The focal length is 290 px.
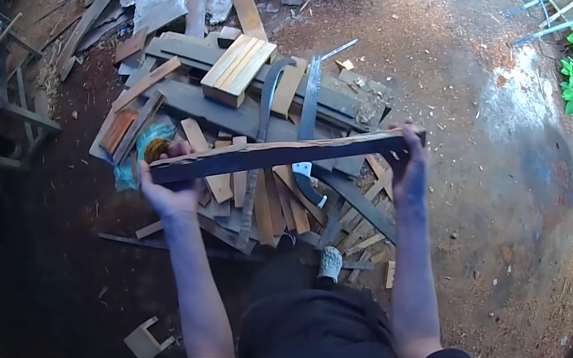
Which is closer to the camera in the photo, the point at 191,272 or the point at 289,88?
the point at 191,272

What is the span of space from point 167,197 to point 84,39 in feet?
7.976

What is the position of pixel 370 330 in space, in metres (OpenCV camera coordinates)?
(0.162, 0.291, 0.476)

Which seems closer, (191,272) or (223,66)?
(191,272)

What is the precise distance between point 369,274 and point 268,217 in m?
0.893

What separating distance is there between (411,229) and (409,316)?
146 millimetres

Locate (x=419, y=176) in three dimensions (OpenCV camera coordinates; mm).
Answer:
(216, -6, 428)

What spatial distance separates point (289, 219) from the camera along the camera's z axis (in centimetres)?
90.4

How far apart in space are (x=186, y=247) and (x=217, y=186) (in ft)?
1.610

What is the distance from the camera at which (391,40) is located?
1.690 metres

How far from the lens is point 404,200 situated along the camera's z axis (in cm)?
45.0

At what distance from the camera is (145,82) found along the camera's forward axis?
3.150 feet

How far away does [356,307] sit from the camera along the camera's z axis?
1.840 ft

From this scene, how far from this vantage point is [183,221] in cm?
42.5

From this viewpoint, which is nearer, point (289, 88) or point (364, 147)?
point (364, 147)

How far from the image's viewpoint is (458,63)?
1.674 meters

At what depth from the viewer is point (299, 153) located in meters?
0.448

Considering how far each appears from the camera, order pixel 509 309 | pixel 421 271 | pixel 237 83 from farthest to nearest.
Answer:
pixel 509 309 → pixel 237 83 → pixel 421 271

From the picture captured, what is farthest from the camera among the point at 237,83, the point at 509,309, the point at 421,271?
the point at 509,309

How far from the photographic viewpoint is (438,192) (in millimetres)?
1566

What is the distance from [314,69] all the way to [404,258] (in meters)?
0.739

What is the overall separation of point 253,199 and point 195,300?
19.00 inches

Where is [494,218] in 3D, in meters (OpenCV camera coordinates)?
(1.424, 0.259, 1.553)
